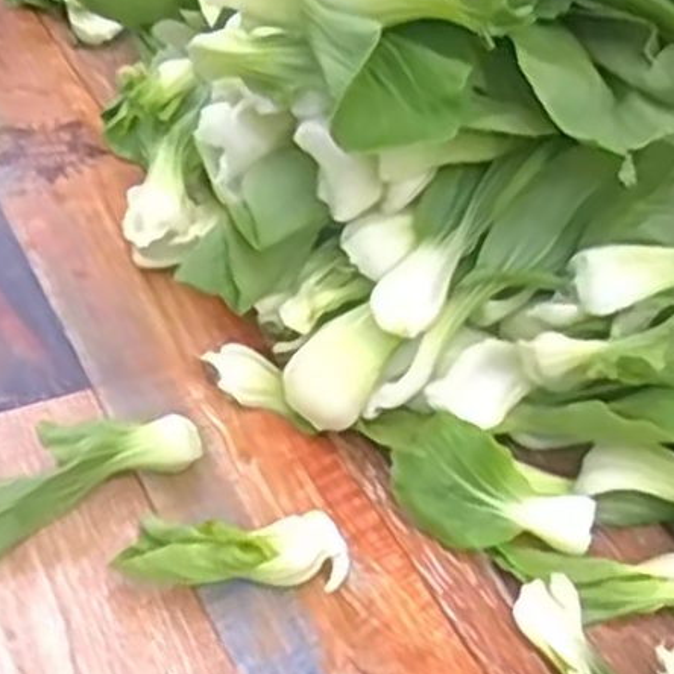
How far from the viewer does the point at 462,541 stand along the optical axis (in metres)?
0.41

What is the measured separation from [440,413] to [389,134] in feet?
0.36

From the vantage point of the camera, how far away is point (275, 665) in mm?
370

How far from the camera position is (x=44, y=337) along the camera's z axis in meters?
0.47

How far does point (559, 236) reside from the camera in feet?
1.39

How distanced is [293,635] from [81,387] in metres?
0.14

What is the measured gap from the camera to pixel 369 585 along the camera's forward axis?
397 mm

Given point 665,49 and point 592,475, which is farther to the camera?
point 592,475

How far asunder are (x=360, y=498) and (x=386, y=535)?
0.02 meters

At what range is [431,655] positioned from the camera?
1.240 ft

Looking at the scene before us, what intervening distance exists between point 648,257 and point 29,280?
0.27 m

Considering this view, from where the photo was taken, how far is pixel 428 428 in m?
0.42

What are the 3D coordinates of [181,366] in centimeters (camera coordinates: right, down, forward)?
(-6.6, 1.3, 46.6)

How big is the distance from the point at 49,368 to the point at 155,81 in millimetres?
153

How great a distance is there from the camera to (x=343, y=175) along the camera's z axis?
0.42 meters

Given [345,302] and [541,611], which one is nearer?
[541,611]

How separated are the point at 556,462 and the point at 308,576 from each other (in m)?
0.12

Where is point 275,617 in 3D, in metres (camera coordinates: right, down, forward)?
(-0.021, 0.098, 0.384)

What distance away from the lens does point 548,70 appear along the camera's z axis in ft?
1.27

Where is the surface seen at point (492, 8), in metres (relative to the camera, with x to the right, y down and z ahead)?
(0.054, -0.114, 0.380)
